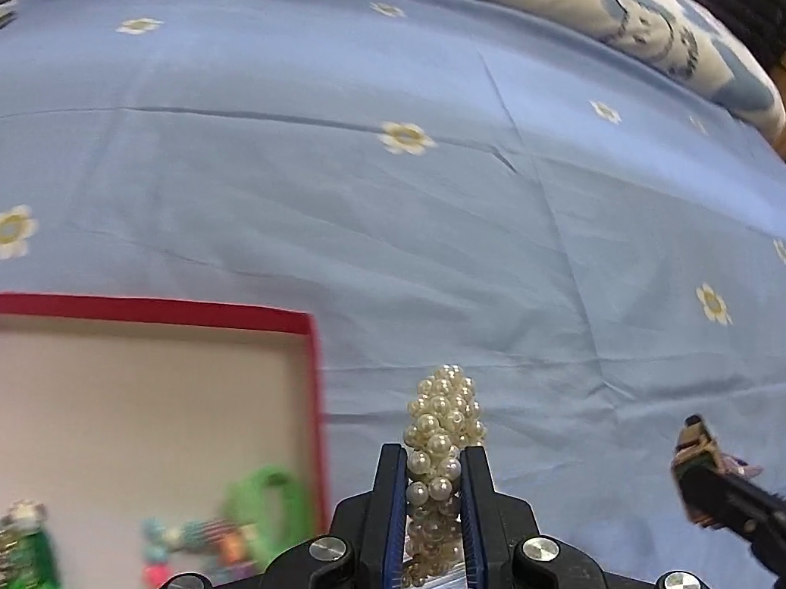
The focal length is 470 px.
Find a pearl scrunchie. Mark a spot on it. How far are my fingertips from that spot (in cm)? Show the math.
Where the fingertips would meet: at (430, 464), depth ≈ 13.1 cm
Pearl scrunchie: at (446, 415), depth ≈ 12.2 cm
Ahead = object depth - fingertip depth = 12.2 - 13.1 = -0.9 cm
Right of the fingertips ≈ 0.4 cm
Down from the fingertips ≈ -1.6 cm
Straight-line distance = sqrt(ahead^2 + right^2 + down^2) = sqrt((-0.9)^2 + 0.4^2 + (-1.6)^2) = 1.9 cm
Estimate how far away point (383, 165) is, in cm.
34.4
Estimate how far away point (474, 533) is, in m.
0.087
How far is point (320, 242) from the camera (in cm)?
28.8
